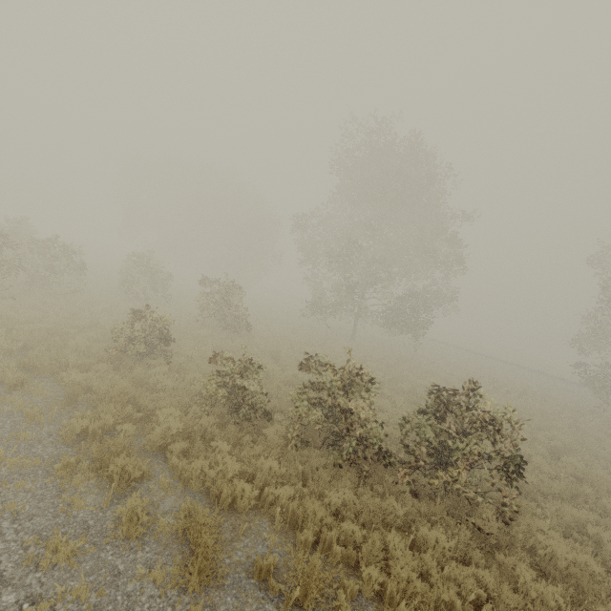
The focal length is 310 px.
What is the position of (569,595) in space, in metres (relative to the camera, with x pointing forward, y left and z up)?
(5.40, -4.67, -5.12)

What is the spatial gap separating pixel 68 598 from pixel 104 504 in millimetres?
1402

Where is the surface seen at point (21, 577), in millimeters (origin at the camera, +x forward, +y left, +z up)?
(3916, 3641, -3482)

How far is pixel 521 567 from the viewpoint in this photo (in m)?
5.66

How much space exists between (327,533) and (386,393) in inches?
378

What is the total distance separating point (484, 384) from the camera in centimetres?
2162

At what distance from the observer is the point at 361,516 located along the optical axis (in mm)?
6363

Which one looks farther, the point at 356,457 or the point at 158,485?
the point at 356,457

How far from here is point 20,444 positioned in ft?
20.0

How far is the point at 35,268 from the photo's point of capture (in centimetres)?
1648

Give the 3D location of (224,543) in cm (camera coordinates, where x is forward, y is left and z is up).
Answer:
(474, 125, -369)

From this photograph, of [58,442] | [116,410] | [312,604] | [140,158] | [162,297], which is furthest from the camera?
[140,158]

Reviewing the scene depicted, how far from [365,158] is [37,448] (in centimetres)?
2481

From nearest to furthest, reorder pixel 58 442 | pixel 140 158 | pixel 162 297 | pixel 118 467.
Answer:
pixel 118 467, pixel 58 442, pixel 162 297, pixel 140 158

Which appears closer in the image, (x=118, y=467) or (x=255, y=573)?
(x=255, y=573)

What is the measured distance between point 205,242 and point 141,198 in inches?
608

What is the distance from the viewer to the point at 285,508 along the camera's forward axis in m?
6.18

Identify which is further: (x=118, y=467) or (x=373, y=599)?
(x=118, y=467)

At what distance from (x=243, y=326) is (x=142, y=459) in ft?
39.9

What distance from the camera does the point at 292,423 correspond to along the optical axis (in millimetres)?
9125

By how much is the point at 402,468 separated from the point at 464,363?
2471 centimetres

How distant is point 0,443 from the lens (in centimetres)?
599
